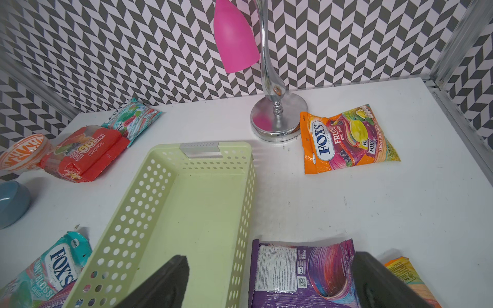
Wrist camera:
To aim the arm at the purple candy bag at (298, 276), jog it 4.9 cm right and 15.6 cm down.
Compared with the jaws, the basket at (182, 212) is off to the left.
